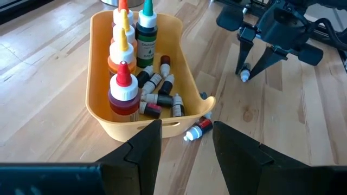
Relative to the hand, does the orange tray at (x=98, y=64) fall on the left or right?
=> Left, I think.
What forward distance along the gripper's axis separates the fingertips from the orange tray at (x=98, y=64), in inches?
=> About 5.2 in along the axis.
